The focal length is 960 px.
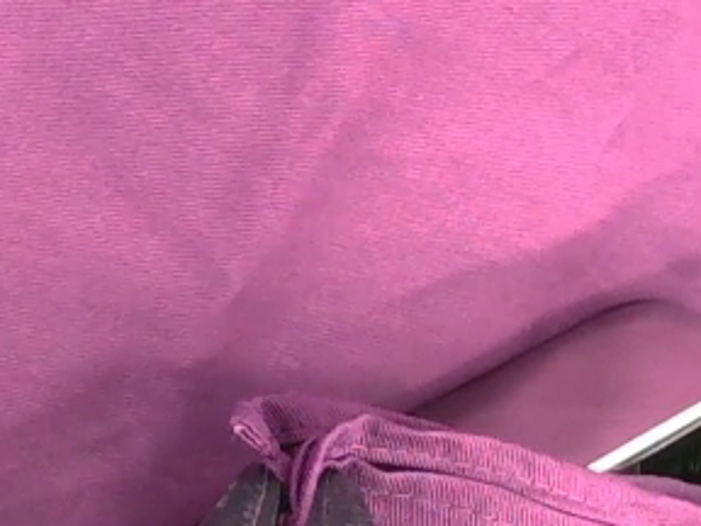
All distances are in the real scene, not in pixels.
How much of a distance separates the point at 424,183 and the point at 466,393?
4.4 cm

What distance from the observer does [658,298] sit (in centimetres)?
20.0

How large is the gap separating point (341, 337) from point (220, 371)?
0.076ft

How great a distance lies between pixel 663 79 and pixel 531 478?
7.9 centimetres

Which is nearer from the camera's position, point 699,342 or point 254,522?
point 254,522

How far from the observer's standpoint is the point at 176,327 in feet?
0.519

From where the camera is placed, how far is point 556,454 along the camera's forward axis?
0.535 ft

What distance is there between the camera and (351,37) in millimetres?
153

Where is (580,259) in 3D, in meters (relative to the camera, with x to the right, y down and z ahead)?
(0.045, 0.000, 0.187)

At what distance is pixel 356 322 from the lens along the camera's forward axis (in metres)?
0.172

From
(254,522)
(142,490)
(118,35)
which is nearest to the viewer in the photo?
(254,522)

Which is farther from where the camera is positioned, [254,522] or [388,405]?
[388,405]

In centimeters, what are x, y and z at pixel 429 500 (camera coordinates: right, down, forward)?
(1.3, 3.8, 14.8)

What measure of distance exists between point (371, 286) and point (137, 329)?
42 mm

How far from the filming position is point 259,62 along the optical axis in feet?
0.487

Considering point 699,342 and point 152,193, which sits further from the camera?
point 699,342

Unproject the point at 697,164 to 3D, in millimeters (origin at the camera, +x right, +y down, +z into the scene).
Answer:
(68, -19, 191)

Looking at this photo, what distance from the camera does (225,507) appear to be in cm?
11.9

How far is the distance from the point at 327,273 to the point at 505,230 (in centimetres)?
3.5

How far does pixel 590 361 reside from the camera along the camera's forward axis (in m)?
0.182

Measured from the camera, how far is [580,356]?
0.602 feet

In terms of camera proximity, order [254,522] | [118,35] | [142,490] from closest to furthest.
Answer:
[254,522], [118,35], [142,490]

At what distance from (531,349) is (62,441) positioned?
0.303 ft
